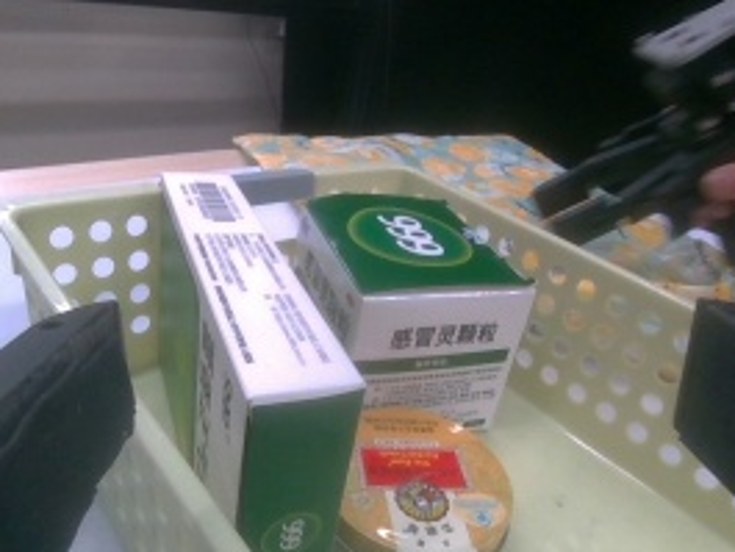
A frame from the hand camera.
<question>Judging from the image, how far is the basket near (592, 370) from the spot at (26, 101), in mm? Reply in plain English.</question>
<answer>It's about 1528 millimeters.</answer>
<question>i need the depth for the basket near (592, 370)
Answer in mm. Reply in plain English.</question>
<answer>The depth is 272 millimeters.</answer>
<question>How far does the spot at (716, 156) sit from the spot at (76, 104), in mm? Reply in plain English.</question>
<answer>Roughly 1527 millimeters.</answer>
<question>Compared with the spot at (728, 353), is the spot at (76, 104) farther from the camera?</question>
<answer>Yep</answer>
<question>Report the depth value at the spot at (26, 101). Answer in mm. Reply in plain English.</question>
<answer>Estimated at 1402 millimeters.</answer>
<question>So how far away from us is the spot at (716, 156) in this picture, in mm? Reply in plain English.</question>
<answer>351 millimeters, roughly.</answer>
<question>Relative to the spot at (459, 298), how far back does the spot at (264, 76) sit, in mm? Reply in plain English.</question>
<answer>Depth difference is 1654 millimeters.</answer>
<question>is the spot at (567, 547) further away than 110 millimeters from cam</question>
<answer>Yep</answer>
